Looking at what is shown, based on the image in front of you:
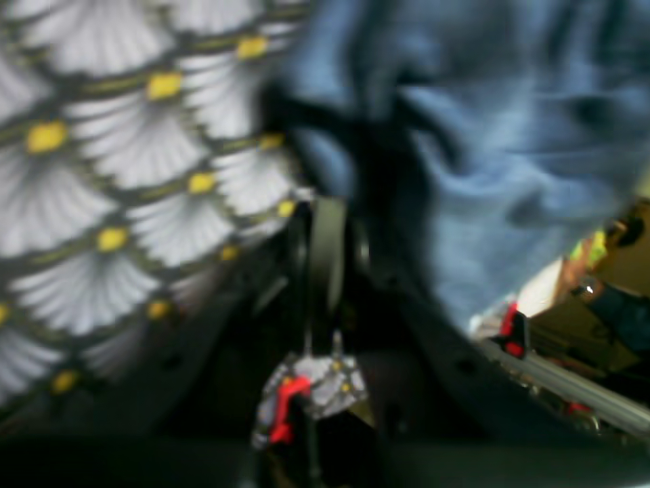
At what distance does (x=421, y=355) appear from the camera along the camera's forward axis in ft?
0.220

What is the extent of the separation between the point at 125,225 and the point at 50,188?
0.061 ft

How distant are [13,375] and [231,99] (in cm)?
8.8

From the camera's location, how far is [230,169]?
112 mm

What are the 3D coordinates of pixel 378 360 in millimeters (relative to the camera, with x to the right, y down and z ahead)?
(12, 28, 87)

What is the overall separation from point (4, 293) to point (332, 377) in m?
0.165

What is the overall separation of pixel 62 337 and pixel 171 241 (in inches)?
1.41

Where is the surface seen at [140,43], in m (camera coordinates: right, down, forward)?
(-0.042, -0.045, 0.082)

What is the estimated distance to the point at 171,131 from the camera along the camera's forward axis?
0.094 meters

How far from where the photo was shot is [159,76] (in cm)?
8.7

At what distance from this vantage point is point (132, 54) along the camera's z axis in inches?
3.22

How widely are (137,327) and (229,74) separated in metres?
0.076

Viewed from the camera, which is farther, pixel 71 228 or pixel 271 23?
pixel 271 23

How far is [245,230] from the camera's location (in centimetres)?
12.4

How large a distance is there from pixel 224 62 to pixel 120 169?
0.040 metres

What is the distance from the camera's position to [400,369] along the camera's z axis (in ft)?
0.247

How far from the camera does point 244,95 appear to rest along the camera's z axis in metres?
0.107

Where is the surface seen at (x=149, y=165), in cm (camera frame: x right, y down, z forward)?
(-4.4, -2.0, 9.3)

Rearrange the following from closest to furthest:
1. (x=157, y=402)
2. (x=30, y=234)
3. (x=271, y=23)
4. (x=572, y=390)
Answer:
(x=157, y=402)
(x=30, y=234)
(x=271, y=23)
(x=572, y=390)

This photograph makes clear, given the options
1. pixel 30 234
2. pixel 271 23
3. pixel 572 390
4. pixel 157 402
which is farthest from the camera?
pixel 572 390

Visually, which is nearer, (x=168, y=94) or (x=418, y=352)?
(x=418, y=352)

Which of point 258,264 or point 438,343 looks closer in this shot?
point 438,343

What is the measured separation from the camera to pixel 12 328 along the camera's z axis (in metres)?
0.081
